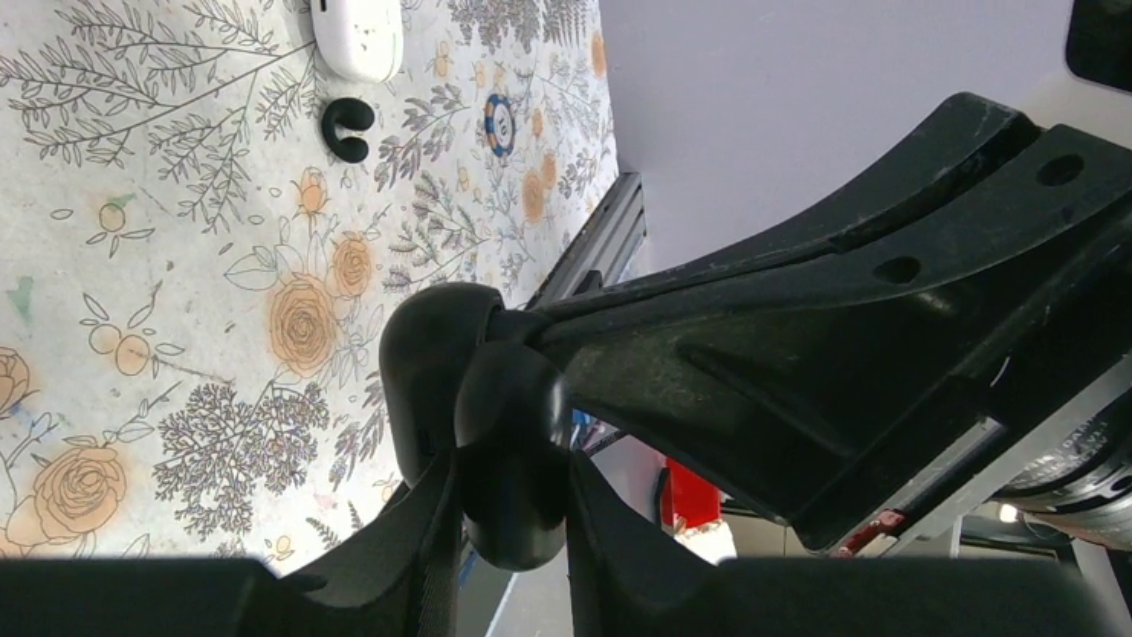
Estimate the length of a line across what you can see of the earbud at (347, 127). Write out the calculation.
Actual span ≈ 2.6 cm
Edges: (347, 98), (347, 161)
Span in pixels = 161 − 98 = 63 px
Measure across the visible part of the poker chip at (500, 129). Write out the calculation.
Actual span ≈ 3.8 cm
Edges: (494, 95), (505, 155)
Span in pixels = √((505 − 494)² + (155 − 95)²) = 61 px
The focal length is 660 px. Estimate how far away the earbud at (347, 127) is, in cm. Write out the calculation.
Depth = focal length × actual span ÷ span in pixels = 660 × 2.6 ÷ 63 = 27.2 cm
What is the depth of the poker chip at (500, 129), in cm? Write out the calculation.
Depth = focal length × actual span ÷ span in pixels = 660 × 3.8 ÷ 61 = 41.1 cm
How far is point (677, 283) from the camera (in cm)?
14.8
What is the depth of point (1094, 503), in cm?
17.4
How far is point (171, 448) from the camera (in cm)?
21.9
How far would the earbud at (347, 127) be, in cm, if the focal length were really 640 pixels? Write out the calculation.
Depth = focal length × actual span ÷ span in pixels = 640 × 2.6 ÷ 63 = 26.4 cm
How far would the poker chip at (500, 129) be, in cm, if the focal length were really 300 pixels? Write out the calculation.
Depth = focal length × actual span ÷ span in pixels = 300 × 3.8 ÷ 61 = 18.7 cm
